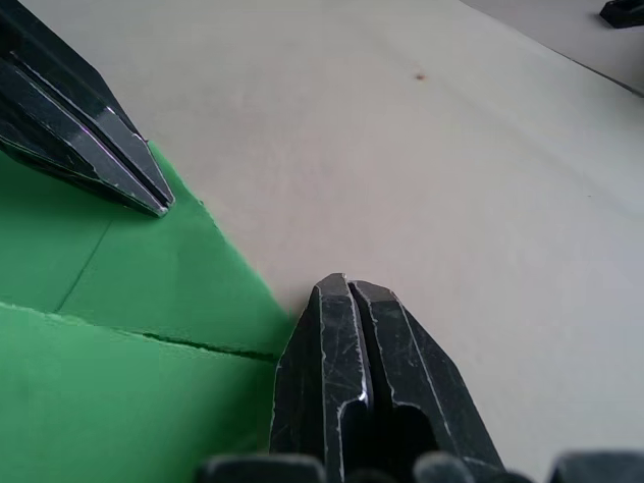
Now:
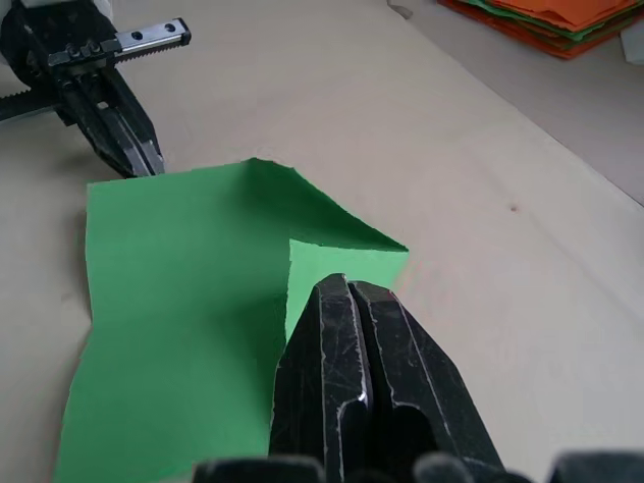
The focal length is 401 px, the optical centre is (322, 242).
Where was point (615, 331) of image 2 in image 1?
[566, 197]
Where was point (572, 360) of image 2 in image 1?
[520, 241]
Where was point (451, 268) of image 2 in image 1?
[349, 155]
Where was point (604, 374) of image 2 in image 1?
[563, 251]
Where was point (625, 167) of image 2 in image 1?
[541, 22]
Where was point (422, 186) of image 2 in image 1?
[302, 67]
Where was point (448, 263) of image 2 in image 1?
[345, 150]
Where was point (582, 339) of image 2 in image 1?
[528, 214]
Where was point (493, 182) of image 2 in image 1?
[392, 53]
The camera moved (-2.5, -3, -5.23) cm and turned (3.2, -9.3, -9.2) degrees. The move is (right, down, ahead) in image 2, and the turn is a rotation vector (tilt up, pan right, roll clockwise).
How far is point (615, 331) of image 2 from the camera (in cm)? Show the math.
Same point in image 1: (566, 197)
Lens distortion: small
Corrected for the turn = (566, 197) rotated by (-3.2, 9.3, 9.2) degrees = (668, 265)
Parallax in y = 265 - 331 = -66 px
Pixels from centre = 265 - 242 = 23 px
Depth = (focal length · move down - pixels from centre · move ahead) / parallax = (401 · (-3) - 23 · (-5.23)) / (-66) = (-1203 - (-120.29)) / (-66) = -1082.71 / (-66) = 16.4 cm
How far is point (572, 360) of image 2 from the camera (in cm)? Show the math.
Same point in image 1: (520, 241)
Lens distortion: small
Corrected for the turn = (520, 241) rotated by (-3.2, 9.3, 9.2) degrees = (605, 305)
Parallax in y = 305 - 360 = -55 px
Pixels from centre = 305 - 242 = 63 px
Depth = (focal length · move down - pixels from centre · move ahead) / parallax = (401 · (-3) - 63 · (-5.23)) / (-55) = (-1203 - (-329.49)) / (-55) = -873.51 / (-55) = 15.9 cm
